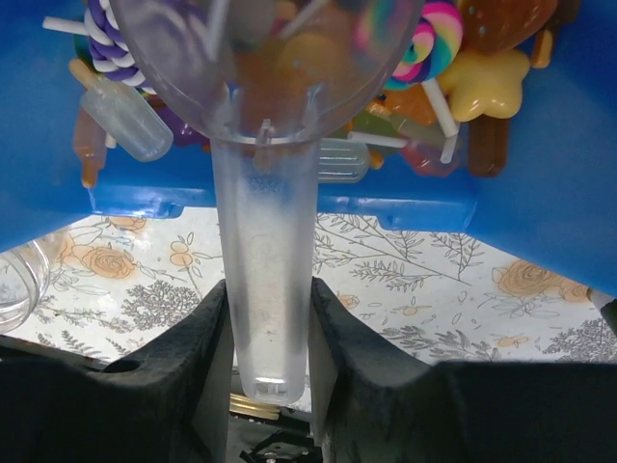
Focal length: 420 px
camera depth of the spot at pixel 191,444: 6 centimetres
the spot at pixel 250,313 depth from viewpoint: 12 centimetres
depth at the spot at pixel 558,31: 11 centimetres
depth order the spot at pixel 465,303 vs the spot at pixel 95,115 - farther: The spot at pixel 465,303
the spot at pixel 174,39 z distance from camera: 7 centimetres
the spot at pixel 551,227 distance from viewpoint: 11 centimetres
